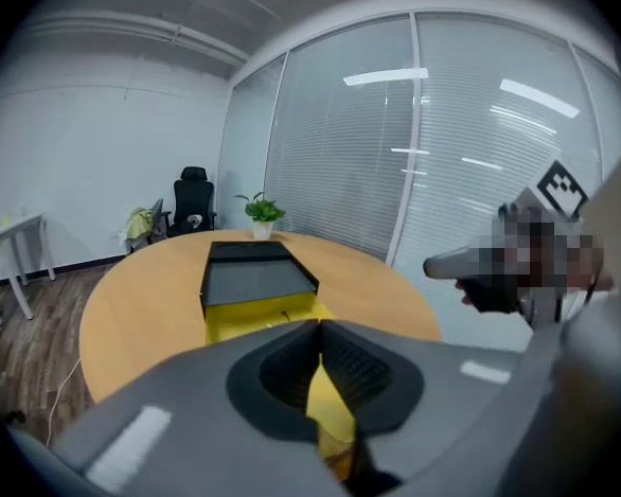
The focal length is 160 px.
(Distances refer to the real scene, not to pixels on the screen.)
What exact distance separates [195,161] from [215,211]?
30.12 inches

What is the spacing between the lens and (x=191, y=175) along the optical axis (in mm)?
1704

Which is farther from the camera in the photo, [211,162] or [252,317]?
[211,162]

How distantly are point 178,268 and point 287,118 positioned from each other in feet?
4.182

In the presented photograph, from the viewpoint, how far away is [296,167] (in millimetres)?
1063

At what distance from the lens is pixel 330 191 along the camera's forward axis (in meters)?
0.938

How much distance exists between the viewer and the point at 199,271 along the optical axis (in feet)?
1.308

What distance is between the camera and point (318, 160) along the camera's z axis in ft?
3.106

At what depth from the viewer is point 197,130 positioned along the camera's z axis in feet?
5.247

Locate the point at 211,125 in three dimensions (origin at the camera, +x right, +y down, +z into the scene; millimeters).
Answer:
(-1416, -1718, 1693)

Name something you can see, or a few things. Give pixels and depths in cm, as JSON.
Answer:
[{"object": "box", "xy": [252, 281], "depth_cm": 30.3}]

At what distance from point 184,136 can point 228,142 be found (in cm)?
66.8

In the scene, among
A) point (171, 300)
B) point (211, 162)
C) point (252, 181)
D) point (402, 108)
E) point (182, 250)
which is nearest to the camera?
point (171, 300)

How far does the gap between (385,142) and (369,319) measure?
0.833 metres

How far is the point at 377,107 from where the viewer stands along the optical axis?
653 mm

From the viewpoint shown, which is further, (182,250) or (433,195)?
(433,195)

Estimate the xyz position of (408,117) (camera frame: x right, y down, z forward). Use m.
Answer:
(0.492, -0.657, 0.578)

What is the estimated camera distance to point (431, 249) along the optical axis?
662 mm
